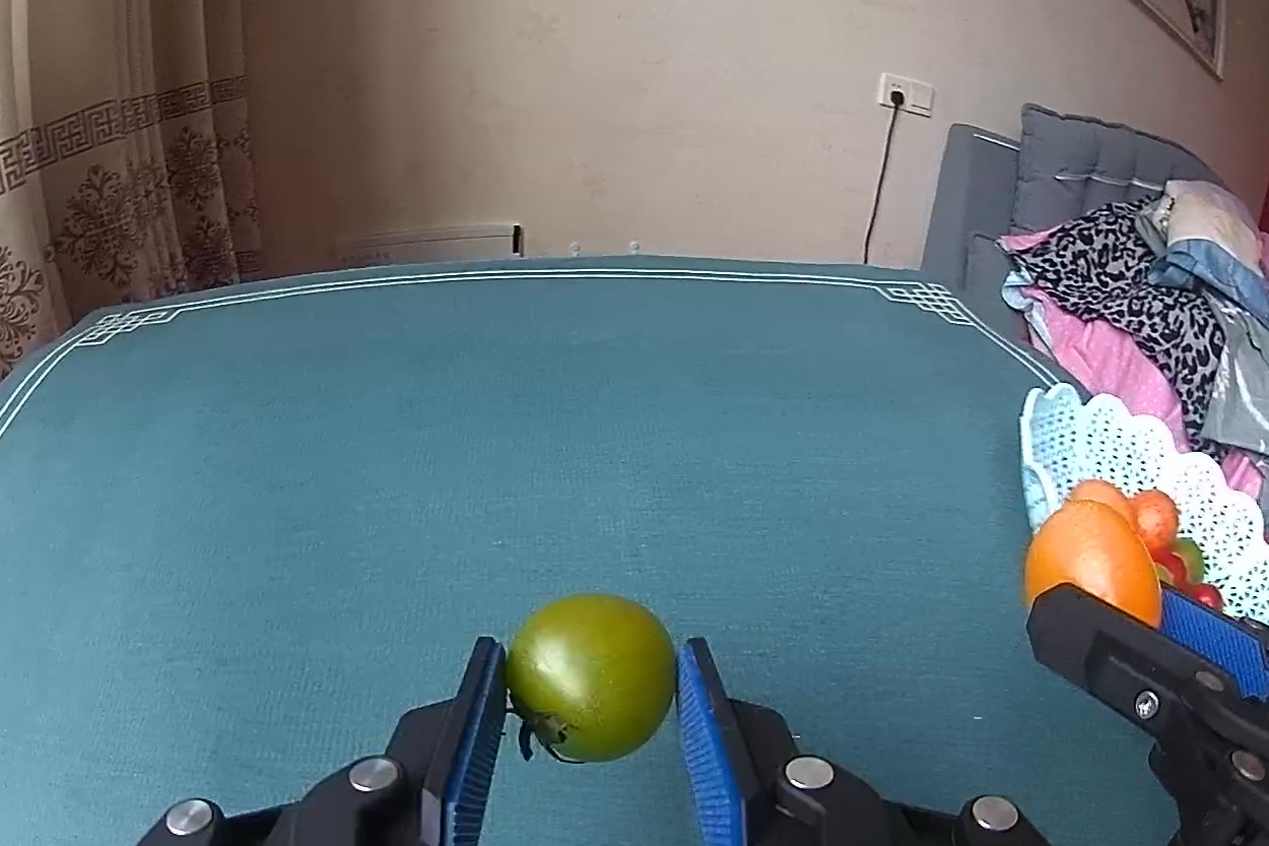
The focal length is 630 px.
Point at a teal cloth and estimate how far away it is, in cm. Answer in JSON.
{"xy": [228, 529], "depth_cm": 22.8}
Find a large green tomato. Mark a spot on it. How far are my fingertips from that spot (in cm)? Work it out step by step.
Where the fingertips would meet: pixel (584, 665), depth ≈ 13.1 cm
Large green tomato: pixel (590, 662), depth ≈ 11.3 cm
Ahead = object depth - fingertip depth = 11.3 - 13.1 = -1.8 cm
Right of the fingertips ≈ 0.1 cm
Down from the fingertips ≈ -0.5 cm
Straight-line distance = √(ahead² + right² + down²) = √((-1.8)² + 0.1² + (-0.5)²) = 1.9 cm
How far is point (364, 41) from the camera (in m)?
0.973
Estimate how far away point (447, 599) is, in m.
0.215
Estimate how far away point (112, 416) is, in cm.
27.5
